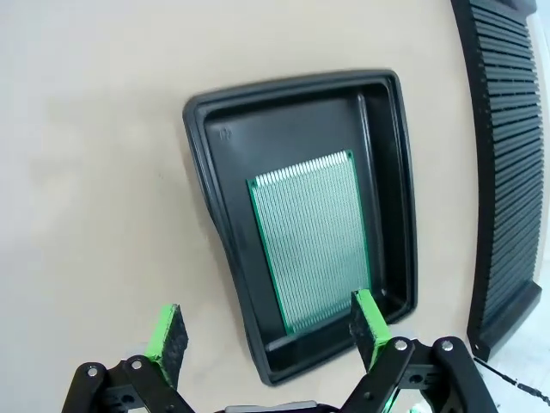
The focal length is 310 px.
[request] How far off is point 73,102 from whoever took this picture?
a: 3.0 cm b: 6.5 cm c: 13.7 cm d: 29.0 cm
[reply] c
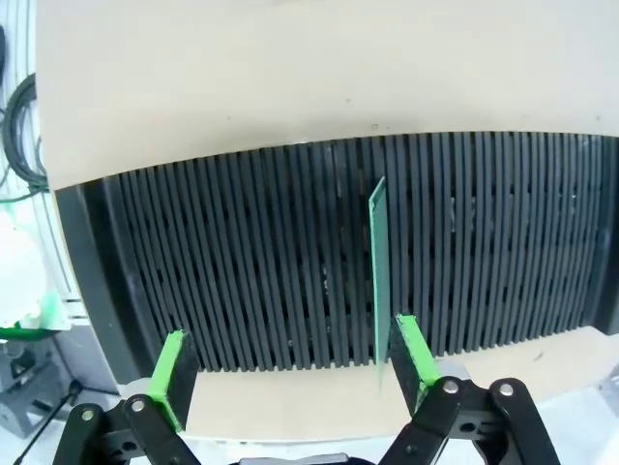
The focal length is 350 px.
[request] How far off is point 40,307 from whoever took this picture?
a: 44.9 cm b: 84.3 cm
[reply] a
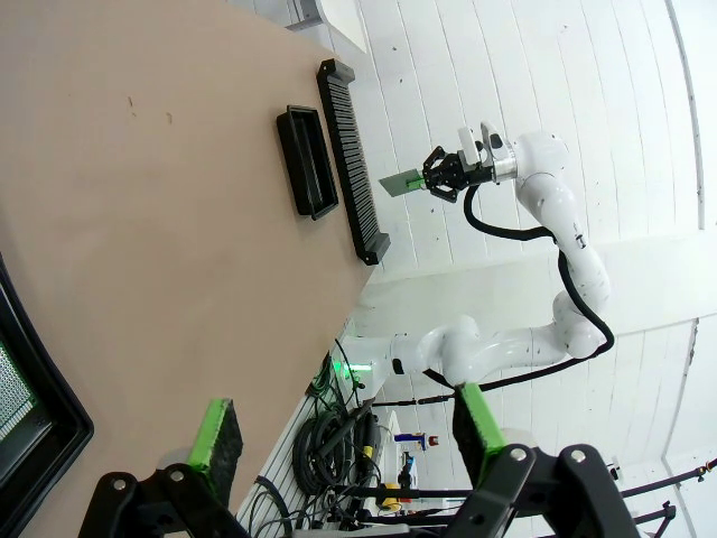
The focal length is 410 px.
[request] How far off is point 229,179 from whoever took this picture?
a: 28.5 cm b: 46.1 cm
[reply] b
